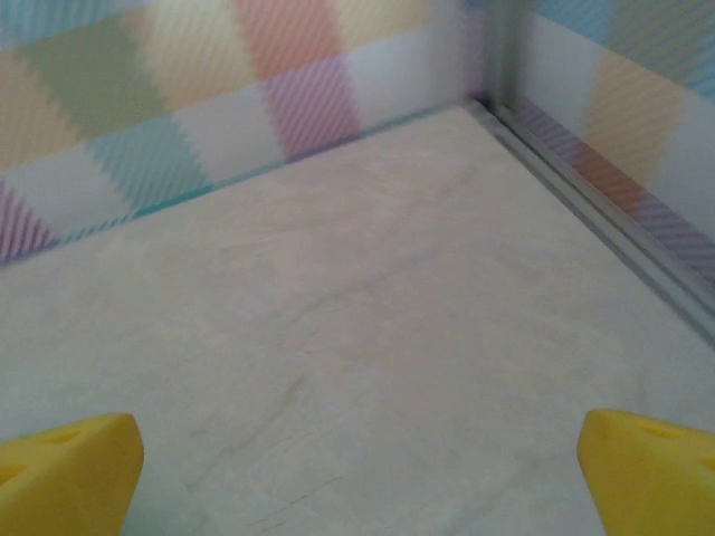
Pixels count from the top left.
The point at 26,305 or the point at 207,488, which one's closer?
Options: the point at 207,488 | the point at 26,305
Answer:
the point at 207,488
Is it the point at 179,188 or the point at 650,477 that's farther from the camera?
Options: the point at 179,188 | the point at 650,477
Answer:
the point at 179,188
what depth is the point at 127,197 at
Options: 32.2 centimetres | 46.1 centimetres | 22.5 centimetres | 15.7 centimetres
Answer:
46.1 centimetres
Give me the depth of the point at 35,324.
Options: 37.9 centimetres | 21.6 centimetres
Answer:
37.9 centimetres
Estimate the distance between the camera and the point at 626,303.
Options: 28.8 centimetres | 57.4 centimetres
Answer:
28.8 centimetres
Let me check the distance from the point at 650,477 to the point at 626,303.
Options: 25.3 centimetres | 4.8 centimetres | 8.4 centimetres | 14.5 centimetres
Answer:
25.3 centimetres
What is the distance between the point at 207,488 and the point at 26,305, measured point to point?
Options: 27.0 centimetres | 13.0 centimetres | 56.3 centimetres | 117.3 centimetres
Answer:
27.0 centimetres
